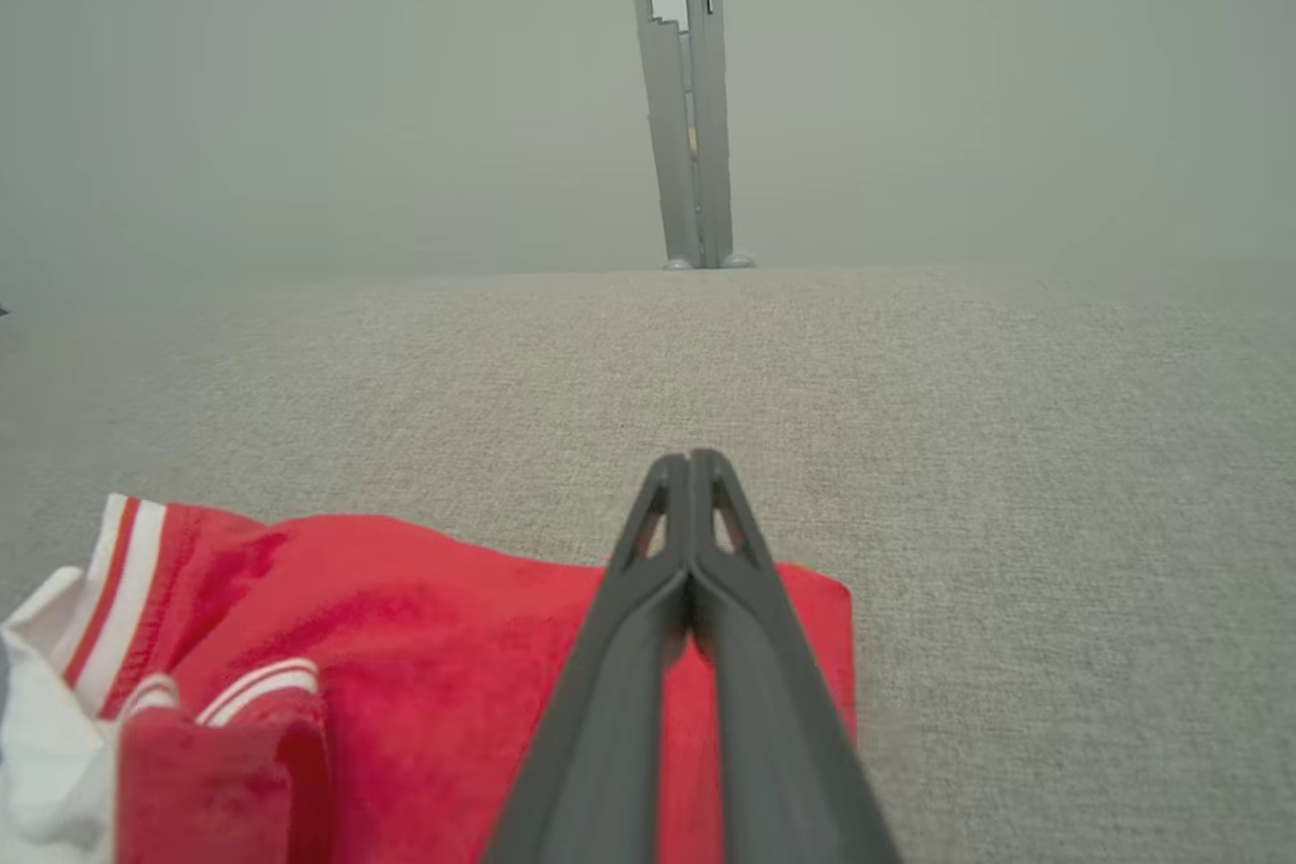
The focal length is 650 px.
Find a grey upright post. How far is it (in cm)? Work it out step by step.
Position in the image: (687, 117)
Endpoints: (649, 110), (727, 102)
Apparent size = √((727 - 649)² + (110 - 102)²) = 78 px
Actual size ≈ 7.7 cm
Distance = focal length · actual size / apparent size = 650 · 7.7 / 78 = 64.2 cm
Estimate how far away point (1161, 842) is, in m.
0.14
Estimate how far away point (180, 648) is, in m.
0.17
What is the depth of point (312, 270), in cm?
79.7
